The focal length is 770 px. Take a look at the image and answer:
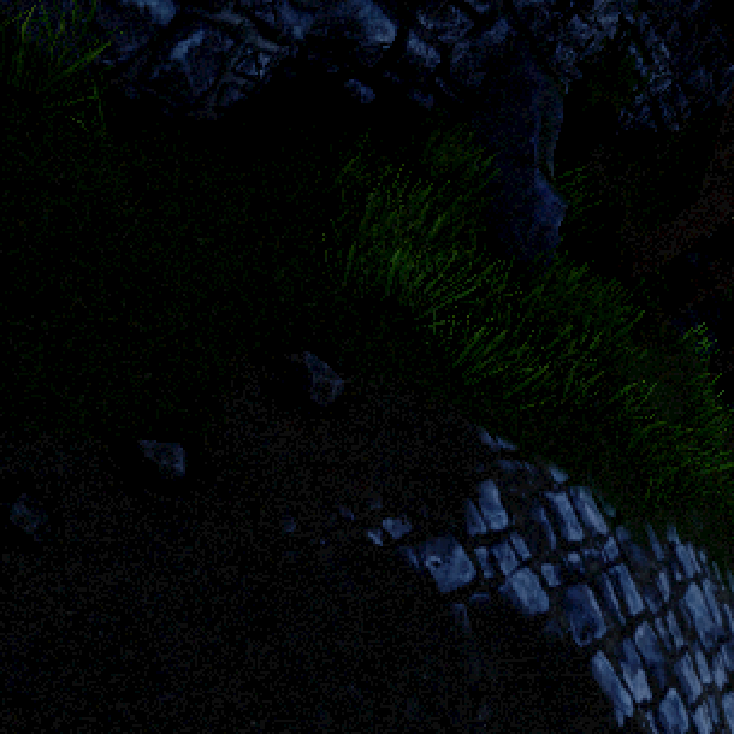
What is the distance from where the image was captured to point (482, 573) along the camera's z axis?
4.42m

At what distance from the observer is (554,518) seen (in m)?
5.05

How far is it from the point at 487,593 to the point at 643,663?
4.74 ft

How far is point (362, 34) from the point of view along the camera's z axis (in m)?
6.17

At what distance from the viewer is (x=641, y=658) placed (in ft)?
16.1

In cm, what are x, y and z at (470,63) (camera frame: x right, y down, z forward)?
(101, -275, 723)

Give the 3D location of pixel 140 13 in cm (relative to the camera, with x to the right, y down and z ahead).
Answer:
(-124, -198, 465)

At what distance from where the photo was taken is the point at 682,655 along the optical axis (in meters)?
5.26

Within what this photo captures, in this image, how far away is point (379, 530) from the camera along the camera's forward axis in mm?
4166

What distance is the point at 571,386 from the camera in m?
6.25

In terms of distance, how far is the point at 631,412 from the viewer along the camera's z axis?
247 inches

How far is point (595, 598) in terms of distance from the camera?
4.88 metres

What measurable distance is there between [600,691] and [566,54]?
6.11 meters

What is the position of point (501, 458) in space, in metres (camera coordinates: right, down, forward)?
(0.94, 0.63, 5.08)
